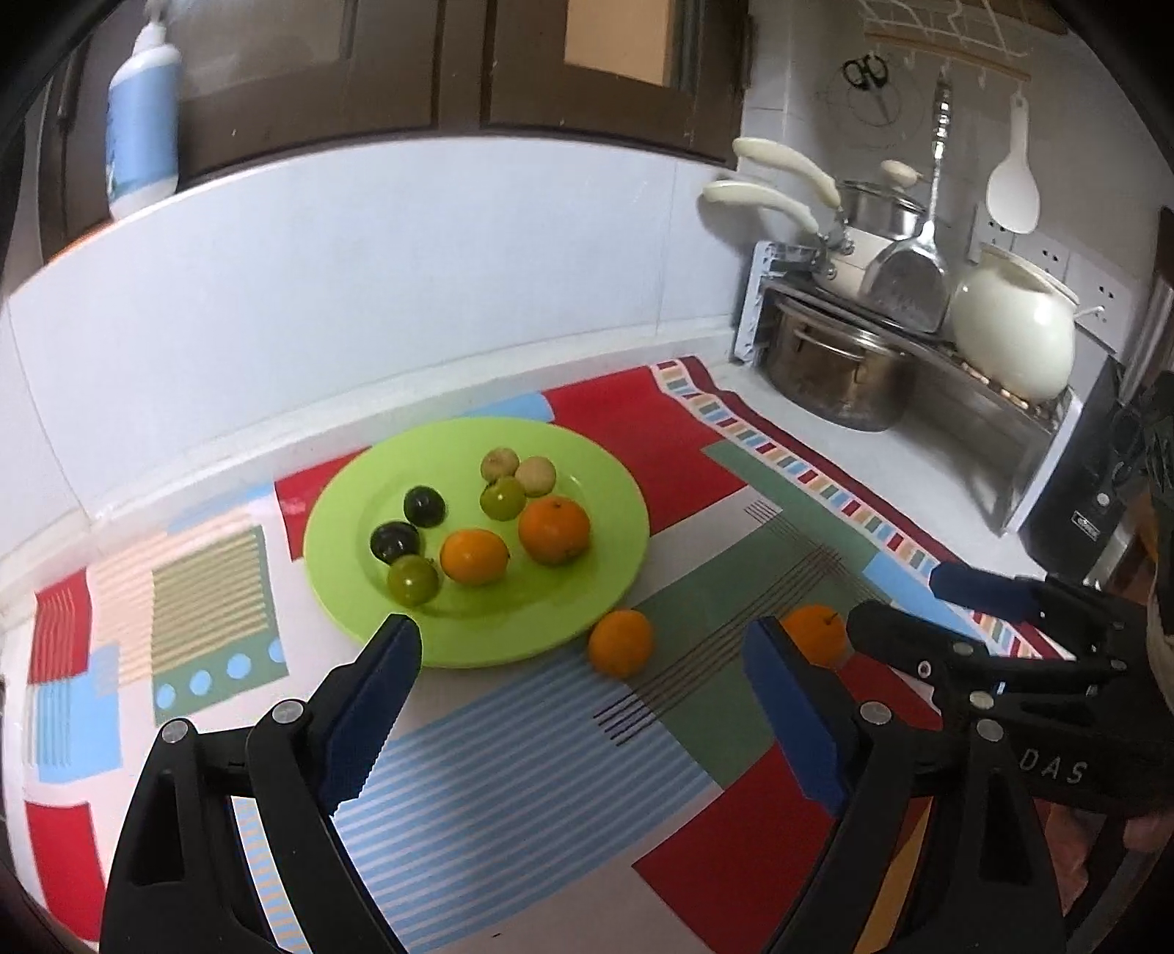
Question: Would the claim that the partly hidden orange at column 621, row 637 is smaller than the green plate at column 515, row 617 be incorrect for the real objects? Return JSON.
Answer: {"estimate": "no"}

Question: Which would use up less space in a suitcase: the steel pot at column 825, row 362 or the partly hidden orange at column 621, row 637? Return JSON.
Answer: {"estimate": "the partly hidden orange"}

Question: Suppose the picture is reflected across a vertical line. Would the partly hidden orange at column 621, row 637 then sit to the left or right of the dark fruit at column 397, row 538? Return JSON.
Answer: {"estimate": "left"}

